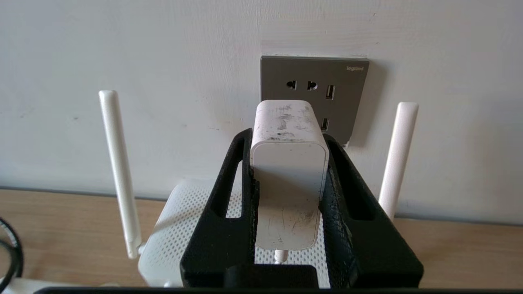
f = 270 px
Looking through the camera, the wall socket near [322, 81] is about 9.0 inches away.
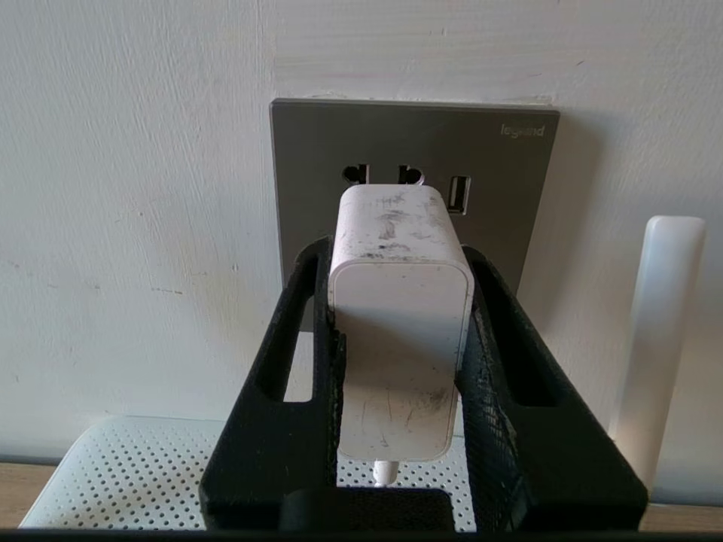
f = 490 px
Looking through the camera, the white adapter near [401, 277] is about 3.8 inches away.
